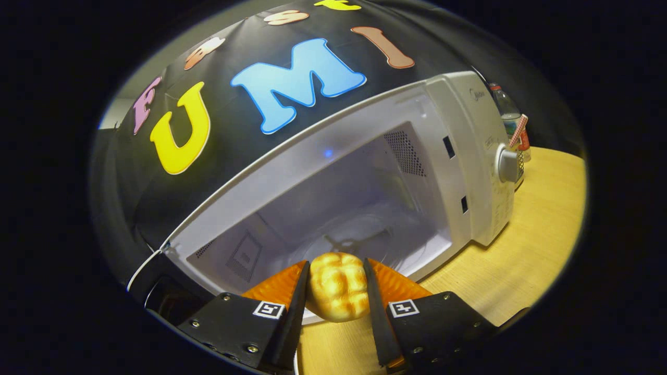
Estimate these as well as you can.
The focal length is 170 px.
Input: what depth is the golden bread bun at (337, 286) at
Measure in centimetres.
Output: 10.2
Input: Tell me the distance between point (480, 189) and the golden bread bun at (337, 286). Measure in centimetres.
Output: 16.1
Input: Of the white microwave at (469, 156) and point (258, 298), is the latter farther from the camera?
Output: no
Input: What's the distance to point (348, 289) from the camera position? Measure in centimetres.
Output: 10.3
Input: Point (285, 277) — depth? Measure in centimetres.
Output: 10.6
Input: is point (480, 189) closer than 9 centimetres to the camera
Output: no
